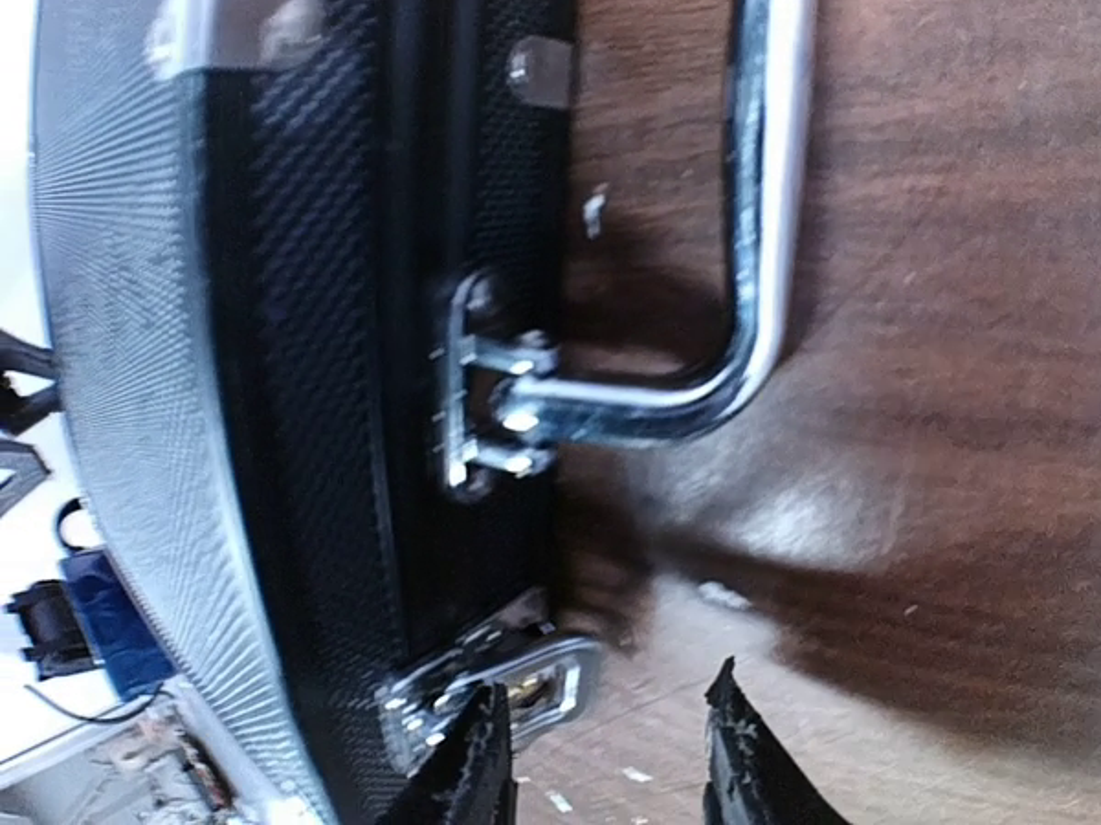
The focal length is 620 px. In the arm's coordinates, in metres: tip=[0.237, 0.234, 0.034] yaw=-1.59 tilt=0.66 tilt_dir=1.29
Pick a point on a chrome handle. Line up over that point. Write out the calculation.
Chrome handle: pixel (762, 220)
Spot straight below the gripper: (681, 641)
Gap right in the picture ~ 0.016 m
Gap up in the picture ~ 0.076 m
Picture right, in the arm's axes = (cos(yaw), sin(yaw)) = (cos(-1.59), sin(-1.59)) = (-0.019, -1.000)
Picture up, in the arm's axes = (-sin(yaw), cos(yaw)) = (1.000, -0.019)
Move = gap right * picture right + gap up * picture up = 0.016 * (-0.019, -1.000) + 0.076 * (1.000, -0.019) = (0.076, -0.017) m
New position = tip + move = (0.237, 0.234) + (0.076, -0.017) = (0.313, 0.217) m
Distance to move = sqrt(0.076**2 + (-0.017)**2) = 0.078 m
Lined up before the move (within 0.02 m)? 0.078 >= 0.02, so no
